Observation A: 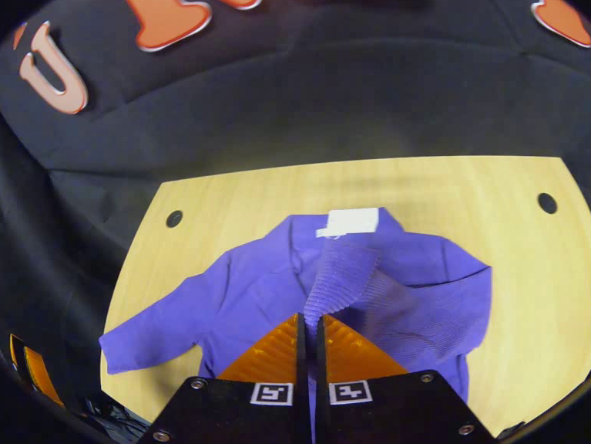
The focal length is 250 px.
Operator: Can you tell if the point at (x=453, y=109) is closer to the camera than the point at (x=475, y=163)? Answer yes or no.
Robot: Yes.
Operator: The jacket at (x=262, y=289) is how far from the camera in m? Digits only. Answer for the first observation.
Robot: 0.382
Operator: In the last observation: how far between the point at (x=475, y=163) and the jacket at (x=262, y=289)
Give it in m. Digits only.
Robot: 0.511
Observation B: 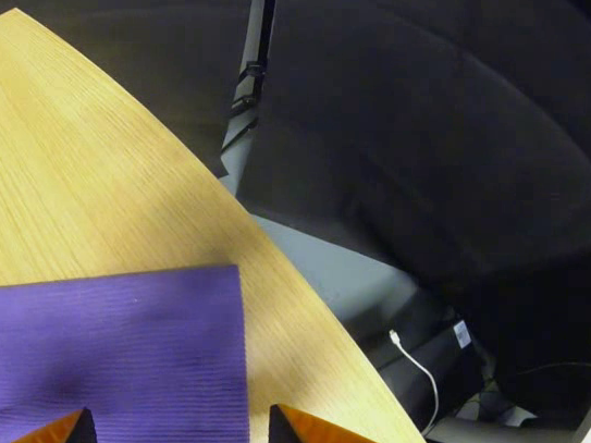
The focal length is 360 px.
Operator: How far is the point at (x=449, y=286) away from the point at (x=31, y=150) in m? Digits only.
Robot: 0.885
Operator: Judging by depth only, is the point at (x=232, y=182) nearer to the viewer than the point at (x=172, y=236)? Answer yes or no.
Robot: No.
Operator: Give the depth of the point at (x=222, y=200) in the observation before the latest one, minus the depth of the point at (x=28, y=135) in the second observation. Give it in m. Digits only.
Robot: 0.364
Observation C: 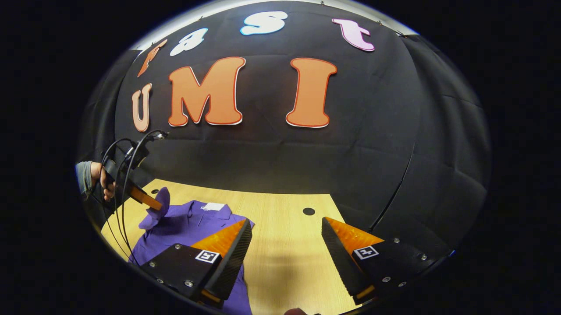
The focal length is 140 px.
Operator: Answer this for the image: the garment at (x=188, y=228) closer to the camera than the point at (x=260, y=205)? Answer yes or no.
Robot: Yes.
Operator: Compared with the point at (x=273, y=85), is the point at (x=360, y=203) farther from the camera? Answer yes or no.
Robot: Yes.
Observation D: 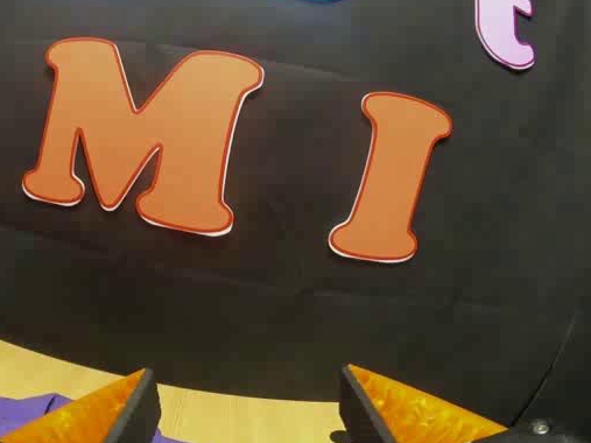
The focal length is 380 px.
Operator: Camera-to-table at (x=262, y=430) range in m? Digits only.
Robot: 0.566
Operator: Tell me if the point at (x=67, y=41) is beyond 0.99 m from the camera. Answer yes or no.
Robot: No.
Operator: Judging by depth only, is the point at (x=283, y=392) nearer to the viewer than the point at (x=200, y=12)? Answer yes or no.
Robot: No.
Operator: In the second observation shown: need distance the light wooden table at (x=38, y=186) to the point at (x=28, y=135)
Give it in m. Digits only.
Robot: 0.055
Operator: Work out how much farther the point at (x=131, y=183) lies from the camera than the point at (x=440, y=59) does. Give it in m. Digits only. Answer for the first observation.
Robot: 0.426
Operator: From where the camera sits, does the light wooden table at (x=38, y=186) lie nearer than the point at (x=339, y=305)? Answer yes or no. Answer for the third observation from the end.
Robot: Yes.
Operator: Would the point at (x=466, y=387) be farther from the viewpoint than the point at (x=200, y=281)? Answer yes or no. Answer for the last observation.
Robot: Yes.
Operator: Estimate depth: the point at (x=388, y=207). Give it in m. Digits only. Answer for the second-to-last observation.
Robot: 0.615
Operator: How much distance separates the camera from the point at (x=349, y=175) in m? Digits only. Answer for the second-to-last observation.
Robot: 0.617
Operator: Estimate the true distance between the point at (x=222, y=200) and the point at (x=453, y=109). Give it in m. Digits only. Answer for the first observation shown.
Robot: 0.512
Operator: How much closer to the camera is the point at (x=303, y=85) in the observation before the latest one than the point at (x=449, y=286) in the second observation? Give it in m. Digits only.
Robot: 0.414
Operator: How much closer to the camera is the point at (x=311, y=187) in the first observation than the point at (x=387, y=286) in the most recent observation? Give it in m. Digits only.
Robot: 0.130
